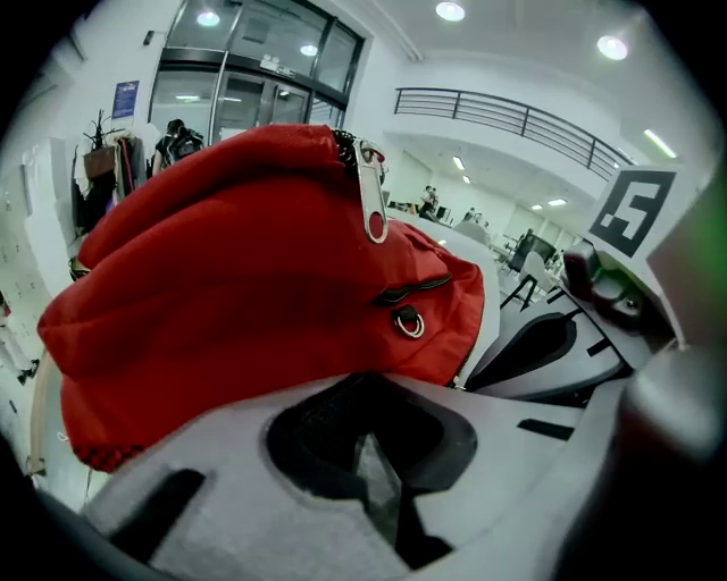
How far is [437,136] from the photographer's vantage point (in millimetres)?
2791

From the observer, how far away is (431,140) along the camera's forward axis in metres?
3.108

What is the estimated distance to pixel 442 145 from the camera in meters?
3.253

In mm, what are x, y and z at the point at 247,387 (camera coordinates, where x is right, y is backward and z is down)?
(-65, -77, 54)

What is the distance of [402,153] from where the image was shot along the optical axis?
4.279 m

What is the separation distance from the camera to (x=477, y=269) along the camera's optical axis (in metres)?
0.259

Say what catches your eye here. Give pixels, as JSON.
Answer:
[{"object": "D-ring", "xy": [410, 327]}]

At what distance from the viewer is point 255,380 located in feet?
0.258

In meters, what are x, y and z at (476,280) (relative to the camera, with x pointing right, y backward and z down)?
(0.176, -0.239, -0.014)

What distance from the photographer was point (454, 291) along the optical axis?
0.678 ft

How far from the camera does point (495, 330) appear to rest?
212mm
